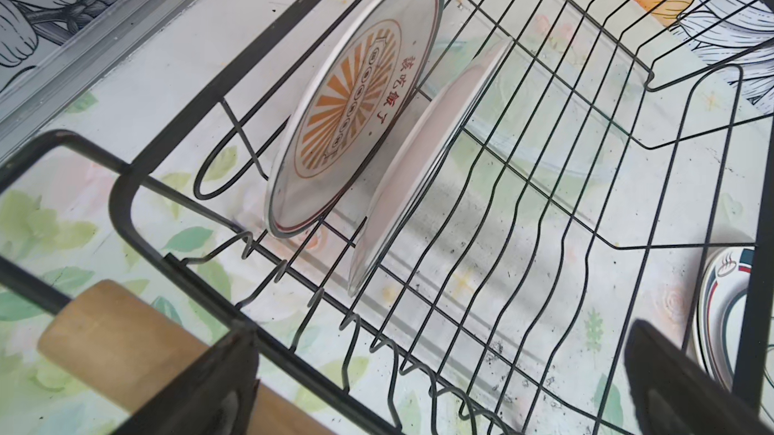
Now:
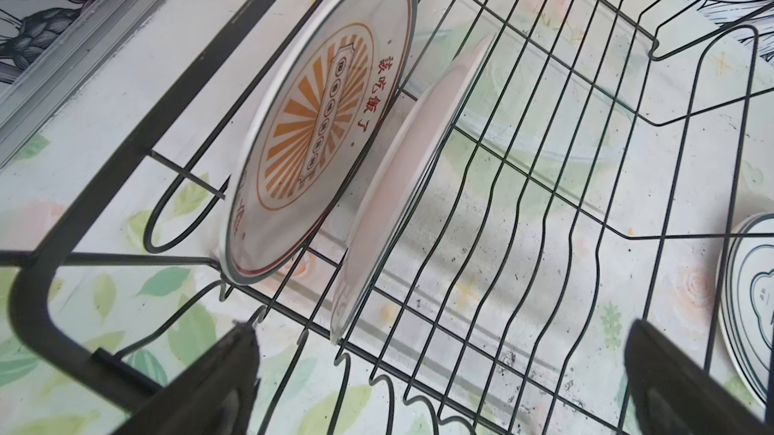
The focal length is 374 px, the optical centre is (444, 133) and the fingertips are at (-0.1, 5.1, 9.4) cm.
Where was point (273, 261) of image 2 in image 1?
[296, 224]
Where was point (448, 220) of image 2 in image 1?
[451, 214]
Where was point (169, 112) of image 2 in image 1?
[241, 68]
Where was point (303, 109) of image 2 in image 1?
[341, 87]
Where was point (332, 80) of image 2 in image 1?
[366, 67]
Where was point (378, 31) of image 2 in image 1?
[406, 32]
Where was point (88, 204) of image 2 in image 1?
[170, 135]
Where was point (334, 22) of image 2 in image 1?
[378, 13]
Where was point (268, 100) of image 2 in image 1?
[325, 67]
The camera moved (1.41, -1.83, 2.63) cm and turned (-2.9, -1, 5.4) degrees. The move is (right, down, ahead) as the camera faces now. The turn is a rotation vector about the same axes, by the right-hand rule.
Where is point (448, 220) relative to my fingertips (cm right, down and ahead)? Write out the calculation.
Same point in image 1: (451, 214)
Lens distortion: small
Without the rotation = (451, 214) rotated by (2.9, 1, -5.4) degrees = (464, 193)
Shift in y = 193 − 220 = -27 px
Pixels from centre = 193 − 133 = 60 px
Depth = (focal length × move down − pixels from centre × move ahead) / shift = (374 × (-1.83) − 60 × 2.63) / (-27) = (-684.42 − 157.8) / (-27) = -842.22 / (-27) = 31.2 cm
Right of the camera ≈ 0.4 cm
Down from the camera ≈ 6.8 cm
Offset = (right, down, depth) − fingertips = (0.4, 6.8, 31.2) − (-0.1, 5.1, 9.4) = (0.5, 1.7, 21.8) cm
Between the fingers? no
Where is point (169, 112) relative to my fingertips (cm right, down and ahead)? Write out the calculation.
Same point in image 1: (241, 68)
Lens distortion: small
Without the rotation = (241, 68) rotated by (2.9, 1, -5.4) degrees = (242, 68)
Shift in x = 242 − 169 = 73 px
Pixels from centre = 242 − 444 = -202 px
Depth = (focal length × move right − pixels from centre × move ahead) / shift = (374 × 1.41 − (-202) × 2.63) / 73 = (527.34 − (-531.26)) / 73 = 1058.6 / 73 = 14.5 cm
Right of the camera = (x − centre x) × depth / focal length = (169 − 444) × 14.5 / 374 = -10.7 cm
Down from the camera = (y − centre y) × depth / focal length = (112 − 133) × 14.5 / 374 = -0.8 cm
Offset = (right, down, depth) − fingertips = (-10.7, -0.8, 14.5) − (-0.1, 5.1, 9.4) = (-10.6, -5.9, 5.1) cm
Between the fingers? no
